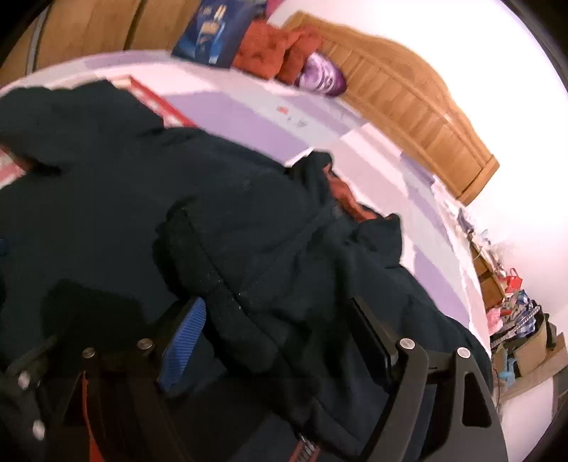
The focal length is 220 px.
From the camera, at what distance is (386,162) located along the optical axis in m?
0.841

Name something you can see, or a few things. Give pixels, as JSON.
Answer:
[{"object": "clutter", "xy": [514, 320]}]

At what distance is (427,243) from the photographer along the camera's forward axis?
1.672 feet

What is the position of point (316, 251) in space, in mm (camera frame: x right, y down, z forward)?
(28, 8, 166)

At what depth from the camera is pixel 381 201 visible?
1.615 feet

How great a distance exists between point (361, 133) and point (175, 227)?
44.20 inches

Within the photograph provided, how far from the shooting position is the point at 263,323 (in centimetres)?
11.8

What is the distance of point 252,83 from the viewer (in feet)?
2.247

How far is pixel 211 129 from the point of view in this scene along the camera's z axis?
1.113ft

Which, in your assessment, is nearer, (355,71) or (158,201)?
(158,201)

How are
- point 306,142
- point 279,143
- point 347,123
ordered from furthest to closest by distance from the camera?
1. point 347,123
2. point 306,142
3. point 279,143

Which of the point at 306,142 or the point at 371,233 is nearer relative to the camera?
the point at 371,233

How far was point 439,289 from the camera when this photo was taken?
1.291ft

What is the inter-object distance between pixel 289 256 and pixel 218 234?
51mm

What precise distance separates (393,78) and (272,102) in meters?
1.202

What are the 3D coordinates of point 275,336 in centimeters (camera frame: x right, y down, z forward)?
(-0.3, 5.5, 11.7)

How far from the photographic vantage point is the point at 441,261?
502 millimetres

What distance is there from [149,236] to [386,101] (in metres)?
1.694
